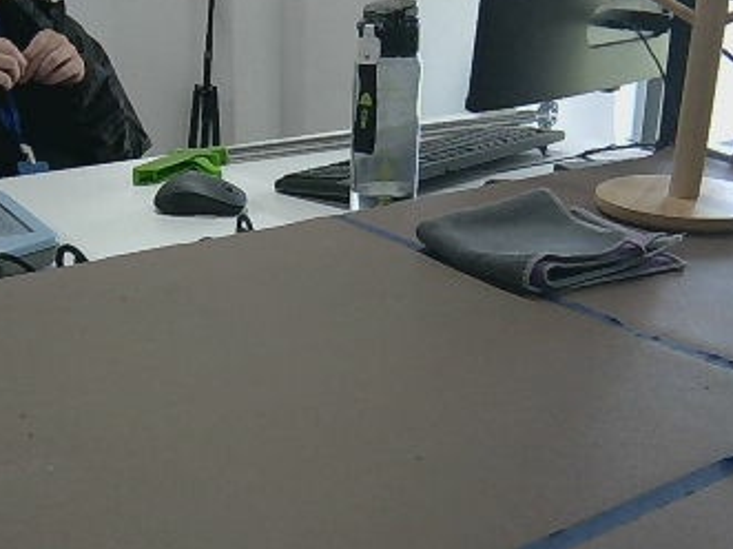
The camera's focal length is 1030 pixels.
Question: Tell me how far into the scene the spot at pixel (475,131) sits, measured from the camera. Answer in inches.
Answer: Somewhere near 57.9 in.

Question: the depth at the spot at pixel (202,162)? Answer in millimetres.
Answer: Approximately 1353 mm.

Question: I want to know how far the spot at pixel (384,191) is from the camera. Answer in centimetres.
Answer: The spot at pixel (384,191) sits about 105.8 cm away.

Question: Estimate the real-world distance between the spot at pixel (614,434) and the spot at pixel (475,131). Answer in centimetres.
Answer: Roughly 104.3 cm in a straight line.

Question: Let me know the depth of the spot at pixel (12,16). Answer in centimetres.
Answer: The spot at pixel (12,16) sits about 158.0 cm away.

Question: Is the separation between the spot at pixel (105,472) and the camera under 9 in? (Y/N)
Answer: N

